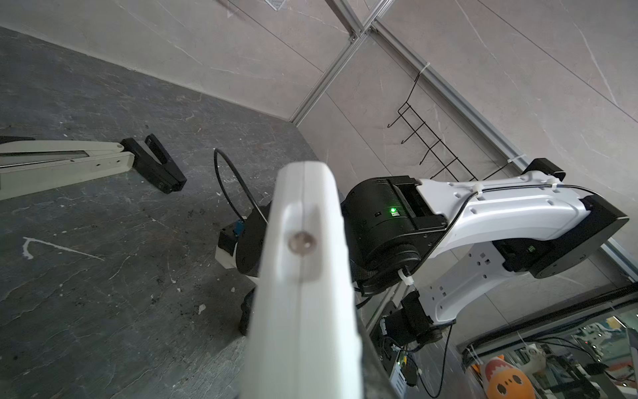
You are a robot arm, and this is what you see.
The surface at (246, 98) from the surface at (54, 286), distance? No need to be exact.
=> 681 mm.
Distance from the surface at (362, 237) to the surface at (542, 123)? No need to be exact.
=> 734 mm.
If I drew a straight line from the surface at (396, 347) to the surface at (572, 250), how long would it be? No need to be exact.
=> 390 mm.
Could you estimate how far the surface at (396, 347) is from the camera? No need to be exact.
=> 511 mm.
Is the camera more than 500 mm away from the surface at (554, 233)?
=> No.
Report the depth value at the surface at (246, 98). No need to be exact.
=> 788 mm.
